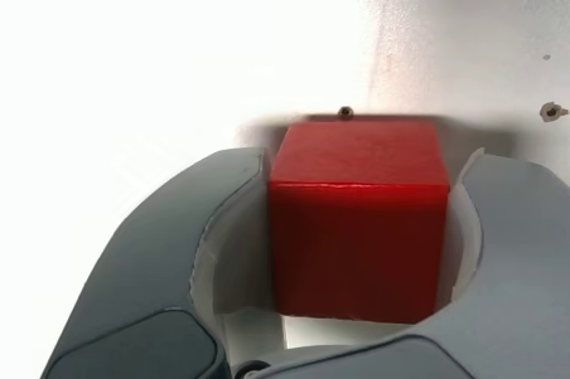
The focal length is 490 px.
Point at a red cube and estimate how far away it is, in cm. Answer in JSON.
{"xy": [357, 185], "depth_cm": 10.6}
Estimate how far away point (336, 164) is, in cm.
11.6
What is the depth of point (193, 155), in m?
0.167
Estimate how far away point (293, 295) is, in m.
0.121
